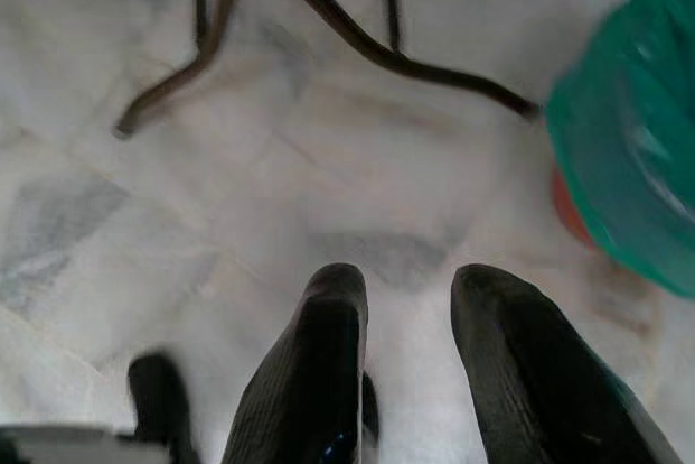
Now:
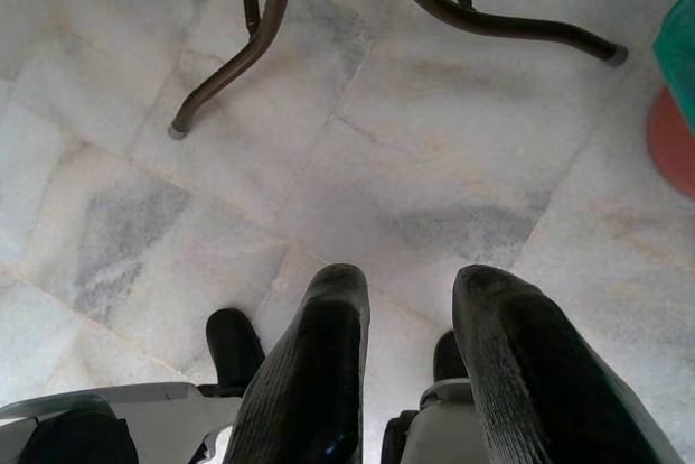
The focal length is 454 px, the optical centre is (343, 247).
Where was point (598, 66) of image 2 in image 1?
[516, 119]
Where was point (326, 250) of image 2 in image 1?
[255, 261]
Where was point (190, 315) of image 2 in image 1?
[113, 312]
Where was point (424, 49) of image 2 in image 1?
[366, 84]
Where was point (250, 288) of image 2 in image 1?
[177, 291]
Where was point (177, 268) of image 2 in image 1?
[105, 265]
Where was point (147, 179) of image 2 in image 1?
[85, 174]
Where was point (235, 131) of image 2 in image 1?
[179, 138]
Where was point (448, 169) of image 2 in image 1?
[376, 196]
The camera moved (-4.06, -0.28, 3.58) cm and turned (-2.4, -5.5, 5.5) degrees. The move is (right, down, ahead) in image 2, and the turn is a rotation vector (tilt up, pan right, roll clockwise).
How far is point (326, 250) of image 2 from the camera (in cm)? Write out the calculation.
Same point in image 1: (255, 261)
Lens distortion: small
With the camera's turn undone = (255, 261) rotated by (2.4, 5.5, -5.5) degrees = (300, 248)
Disparity in x = 300 - 326 = -26 px
Pixels from centre = 300 - 343 = -43 px
Depth = (focal length × move right - pixels from centre × move ahead) / disparity = (454 × (-4.06) - (-43) × 3.58) / (-26) = (-1843.24 - (-153.94)) / (-26) = -1689.3 / (-26) = 65.0 cm
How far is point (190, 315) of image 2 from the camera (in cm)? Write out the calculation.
Same point in image 1: (113, 312)
Lens distortion: small
With the camera's turn undone = (113, 312) rotated by (2.4, 5.5, -5.5) degrees = (172, 309)
Disparity in x = 172 - 190 = -18 px
Pixels from centre = 172 - 343 = -171 px
Depth = (focal length × move right - pixels from centre × move ahead) / disparity = (454 × (-4.06) - (-171) × 3.58) / (-18) = (-1843.24 - (-612.18)) / (-18) = -1231.06 / (-18) = 68.4 cm
